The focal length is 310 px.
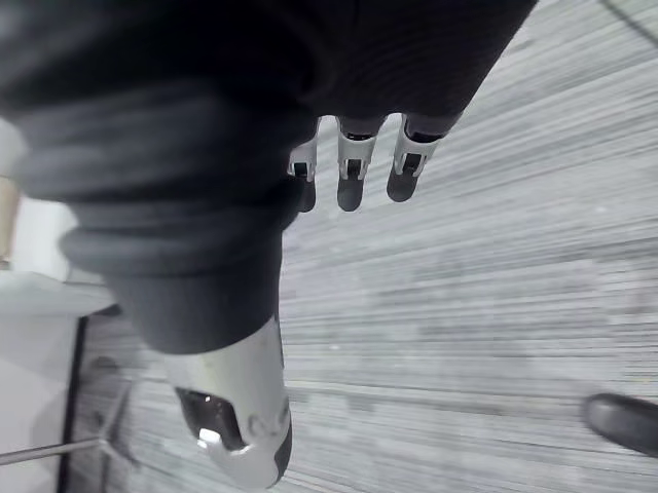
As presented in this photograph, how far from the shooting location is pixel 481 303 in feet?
1.841

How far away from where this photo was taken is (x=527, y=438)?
48.1 cm

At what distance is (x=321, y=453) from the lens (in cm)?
71.6

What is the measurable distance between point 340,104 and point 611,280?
582mm

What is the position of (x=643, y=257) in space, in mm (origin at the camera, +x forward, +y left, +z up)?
(437, -464, -3)

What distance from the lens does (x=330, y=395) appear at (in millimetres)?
731

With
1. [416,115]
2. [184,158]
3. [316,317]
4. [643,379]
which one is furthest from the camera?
[316,317]

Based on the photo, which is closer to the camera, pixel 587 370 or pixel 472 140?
pixel 587 370

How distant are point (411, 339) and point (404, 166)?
543 mm

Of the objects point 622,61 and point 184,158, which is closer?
point 184,158

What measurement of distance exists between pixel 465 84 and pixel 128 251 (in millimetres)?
74

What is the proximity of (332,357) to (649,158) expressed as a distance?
0.673 metres

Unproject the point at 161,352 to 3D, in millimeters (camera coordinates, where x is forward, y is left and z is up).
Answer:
(58, 30, -18)

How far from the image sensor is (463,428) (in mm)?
541

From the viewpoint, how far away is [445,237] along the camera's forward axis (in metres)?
0.626

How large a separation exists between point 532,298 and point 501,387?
0.158m

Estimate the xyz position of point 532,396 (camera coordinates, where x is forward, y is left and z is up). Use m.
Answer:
(0.488, -0.337, -0.225)

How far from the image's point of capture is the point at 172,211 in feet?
0.149

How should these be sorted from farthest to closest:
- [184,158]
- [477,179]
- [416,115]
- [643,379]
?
[477,179] > [643,379] > [416,115] > [184,158]

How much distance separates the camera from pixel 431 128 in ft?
0.302

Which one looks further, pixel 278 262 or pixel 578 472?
pixel 578 472

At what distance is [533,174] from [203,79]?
0.656m

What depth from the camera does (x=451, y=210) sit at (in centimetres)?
62.9
